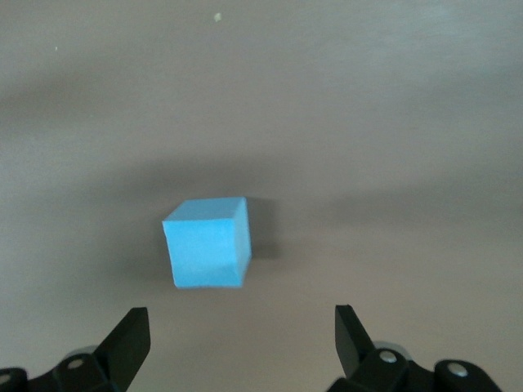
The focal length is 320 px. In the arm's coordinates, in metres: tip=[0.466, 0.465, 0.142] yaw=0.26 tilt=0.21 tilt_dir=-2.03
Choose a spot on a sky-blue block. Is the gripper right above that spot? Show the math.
Sky-blue block: pixel (206, 230)
Where the gripper would land: (271, 219)
Error right in the image ≈ -0.043 m
Error up in the image ≈ 0.013 m, after correcting for the viewing angle (in raw pixels, the point is below the landing spot)
Image right, in the arm's axes = (cos(yaw), sin(yaw)) = (cos(0.26), sin(0.26)) = (0.966, 0.257)
Image up, in the arm's axes = (-sin(yaw), cos(yaw)) = (-0.257, 0.966)
Move = error right × image right + error up × image up = -0.043 × (0.966, 0.257) + 0.013 × (-0.257, 0.966) = (-0.045, 0.002) m
Target = tip + move = (0.466, 0.465) + (-0.045, 0.002) = (0.421, 0.467) m
Distance to move = √((-0.045)² + 0.002²) = 0.045 m
Lined up (within 0.02 m)? 0.045 ≥ 0.02, so no
